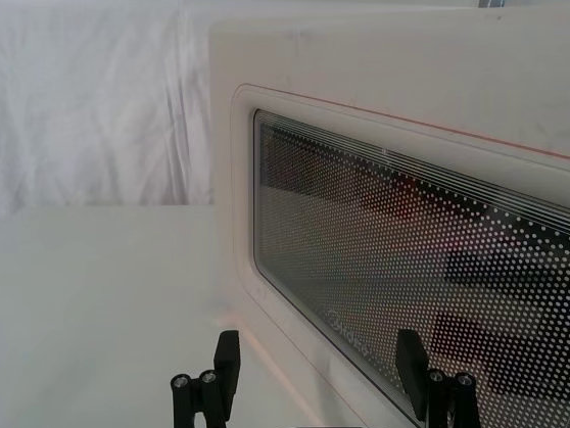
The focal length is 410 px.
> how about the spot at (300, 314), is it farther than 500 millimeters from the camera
no
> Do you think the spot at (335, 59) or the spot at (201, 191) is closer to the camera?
the spot at (335, 59)
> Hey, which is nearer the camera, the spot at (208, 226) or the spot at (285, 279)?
the spot at (285, 279)
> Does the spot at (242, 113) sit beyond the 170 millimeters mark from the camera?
yes
